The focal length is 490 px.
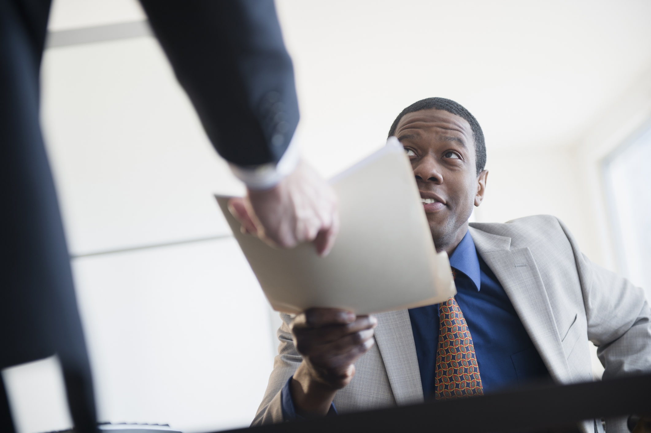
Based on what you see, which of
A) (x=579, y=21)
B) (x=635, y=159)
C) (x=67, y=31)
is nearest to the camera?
(x=67, y=31)

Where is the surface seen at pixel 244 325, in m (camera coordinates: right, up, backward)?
(-0.47, -0.63, -2.82)

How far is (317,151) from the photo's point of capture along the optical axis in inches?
199

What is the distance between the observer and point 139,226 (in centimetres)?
269

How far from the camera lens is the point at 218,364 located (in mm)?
2756

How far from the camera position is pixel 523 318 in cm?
124

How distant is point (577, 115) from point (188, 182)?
395 cm

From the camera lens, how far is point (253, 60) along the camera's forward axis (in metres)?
0.40

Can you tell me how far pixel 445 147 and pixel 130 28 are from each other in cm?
202

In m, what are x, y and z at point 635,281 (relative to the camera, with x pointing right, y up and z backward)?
(3.09, -0.65, -4.86)

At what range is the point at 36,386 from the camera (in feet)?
8.65

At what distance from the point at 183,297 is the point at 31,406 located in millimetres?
956

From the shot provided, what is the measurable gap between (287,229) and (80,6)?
2774 mm

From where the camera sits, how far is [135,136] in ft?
8.57

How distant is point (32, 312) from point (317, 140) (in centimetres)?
449

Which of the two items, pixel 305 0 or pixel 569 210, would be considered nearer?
pixel 305 0

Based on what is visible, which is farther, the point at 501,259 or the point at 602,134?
the point at 602,134

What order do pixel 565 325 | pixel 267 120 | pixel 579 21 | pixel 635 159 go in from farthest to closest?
pixel 635 159 → pixel 579 21 → pixel 565 325 → pixel 267 120

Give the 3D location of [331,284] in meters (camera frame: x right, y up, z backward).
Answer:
(0.01, -0.10, -0.71)

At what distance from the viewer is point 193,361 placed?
2738 mm

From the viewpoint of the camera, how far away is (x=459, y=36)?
11.3 ft

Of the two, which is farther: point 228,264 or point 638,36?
point 638,36

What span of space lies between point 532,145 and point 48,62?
467 cm
